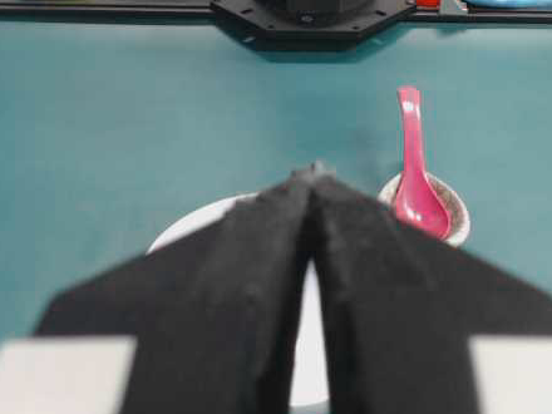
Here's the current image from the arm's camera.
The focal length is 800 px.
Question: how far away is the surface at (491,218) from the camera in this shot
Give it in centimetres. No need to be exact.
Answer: 56 cm

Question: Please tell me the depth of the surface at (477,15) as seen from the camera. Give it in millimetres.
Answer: 783 mm

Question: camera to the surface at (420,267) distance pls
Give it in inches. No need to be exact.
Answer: 3 in

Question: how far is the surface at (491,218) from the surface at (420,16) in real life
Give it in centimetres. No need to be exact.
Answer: 30 cm

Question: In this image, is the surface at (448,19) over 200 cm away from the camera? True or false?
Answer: false

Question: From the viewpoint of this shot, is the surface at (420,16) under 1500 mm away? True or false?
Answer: true

